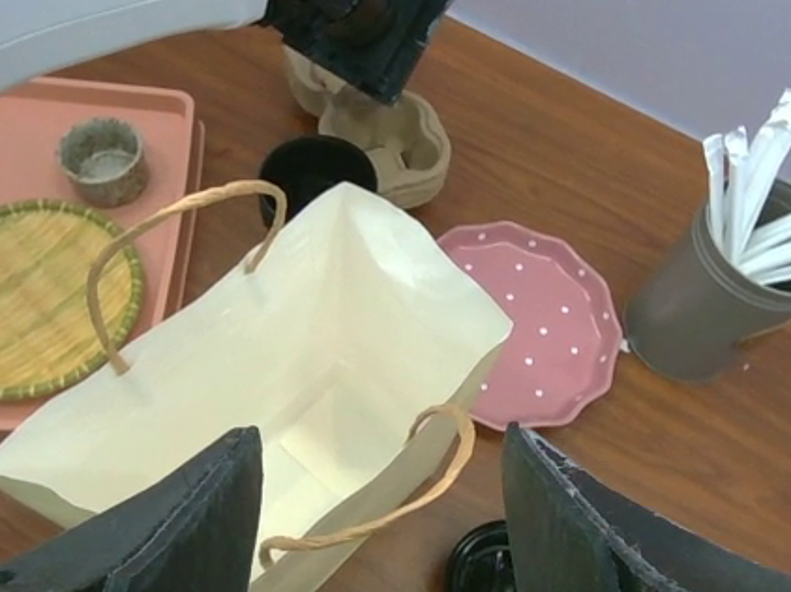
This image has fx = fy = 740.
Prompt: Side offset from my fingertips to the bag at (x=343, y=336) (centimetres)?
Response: 3 to the left

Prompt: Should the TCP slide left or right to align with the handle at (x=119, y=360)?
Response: left

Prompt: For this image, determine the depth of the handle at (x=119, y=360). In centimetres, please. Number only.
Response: 32

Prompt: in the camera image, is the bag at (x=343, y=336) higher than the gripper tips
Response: yes

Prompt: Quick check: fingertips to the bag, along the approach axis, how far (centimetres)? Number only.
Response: 26

